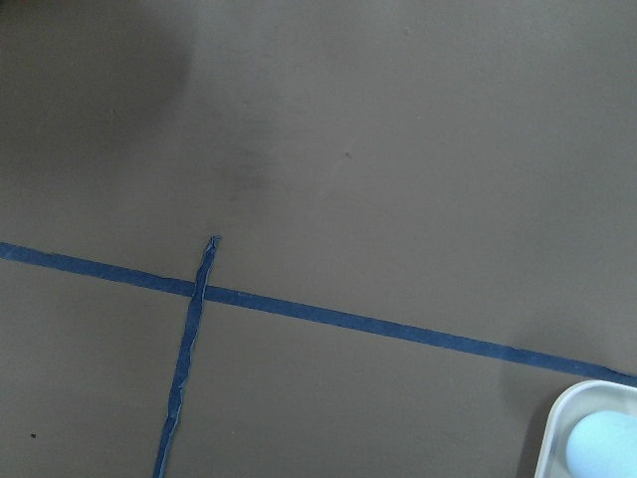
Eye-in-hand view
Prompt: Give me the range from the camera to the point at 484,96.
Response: around 12.4 in

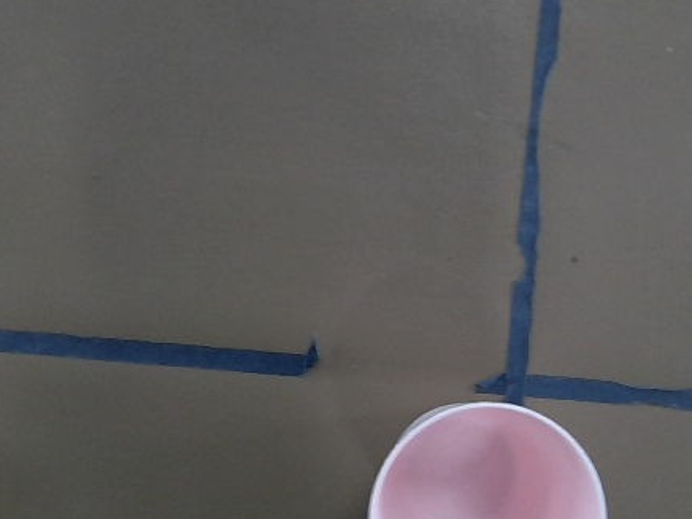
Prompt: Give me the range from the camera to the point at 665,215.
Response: around 12.6 in

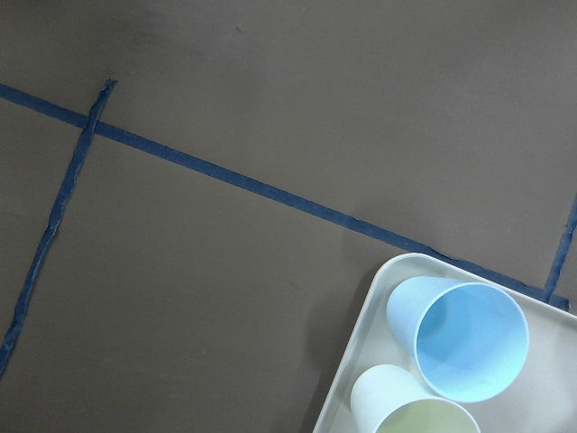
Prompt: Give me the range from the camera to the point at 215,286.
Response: around 13.0 in

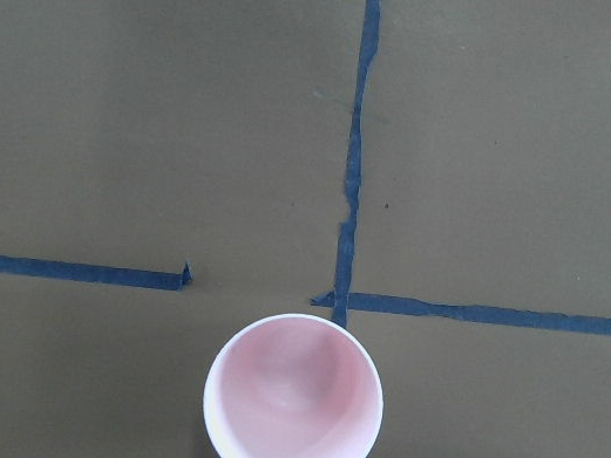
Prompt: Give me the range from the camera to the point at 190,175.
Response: around 12.4 in

